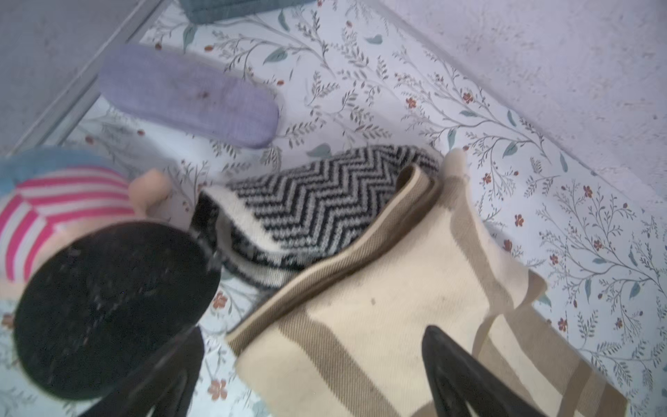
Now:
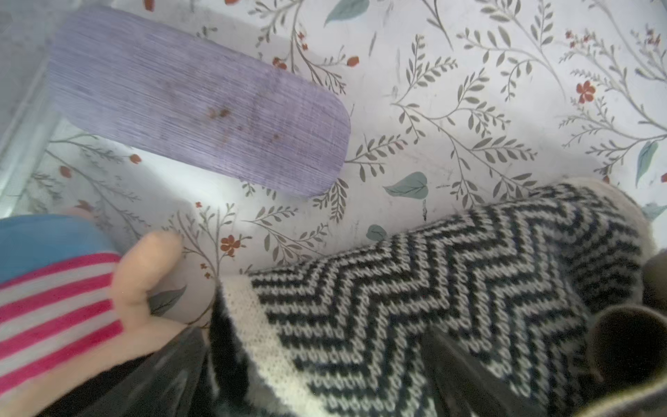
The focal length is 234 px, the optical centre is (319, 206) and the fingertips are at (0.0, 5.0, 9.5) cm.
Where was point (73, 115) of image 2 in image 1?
[113, 95]
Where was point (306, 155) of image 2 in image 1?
[252, 119]
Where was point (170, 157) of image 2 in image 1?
[170, 121]
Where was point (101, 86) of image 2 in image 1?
[134, 79]
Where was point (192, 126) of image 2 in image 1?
[186, 101]
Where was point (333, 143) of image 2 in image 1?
[267, 115]
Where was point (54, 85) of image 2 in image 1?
[105, 79]
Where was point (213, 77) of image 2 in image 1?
[199, 78]
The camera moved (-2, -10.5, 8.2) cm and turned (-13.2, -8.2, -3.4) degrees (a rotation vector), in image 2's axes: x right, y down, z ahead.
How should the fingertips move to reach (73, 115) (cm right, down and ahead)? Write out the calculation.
Match in image 1: (113, 95)
Lens distortion: small, but non-square pixels can throw off triangulation
Estimated depth ≈ 11.9 cm
Right of the camera ≈ -12.5 cm
Down from the camera ≈ -4.4 cm
Offset = (right, down, depth) - fingertips = (-12.5, -4.4, 11.9) - (0.0, 5.0, 9.5) = (-12.5, -9.4, 2.4) cm
Between the fingers? no
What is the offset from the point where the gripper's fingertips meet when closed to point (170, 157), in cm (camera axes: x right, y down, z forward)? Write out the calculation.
Match in image 1: (170, 121)
Lens distortion: small
Without the rotation = (170, 121) rotated by (13.2, 8.2, 3.4) degrees = (206, 55)
Disparity in y = 55 - 157 = -102 px
Pixels from centre = 55 - 206 = -151 px
Depth = (focal length · move down - pixels from centre · move ahead) / disparity = (234 · (-10.5) - (-151) · 8.2) / (-102) = (-2457 - (-1238.2)) / (-102) = -1218.8 / (-102) = 11.9 cm
Right of the camera = (x - centre x) · depth / focal length = (170 - 319) · 11.9 / 234 = -7.6 cm
Down from the camera = (y - centre y) · depth / focal length = (157 - 206) · 11.9 / 234 = -2.5 cm
Offset = (right, down, depth) - fingertips = (-7.6, -2.5, 11.9) - (0.0, 5.0, 9.5) = (-7.6, -7.5, 2.4) cm
Between the fingers? no
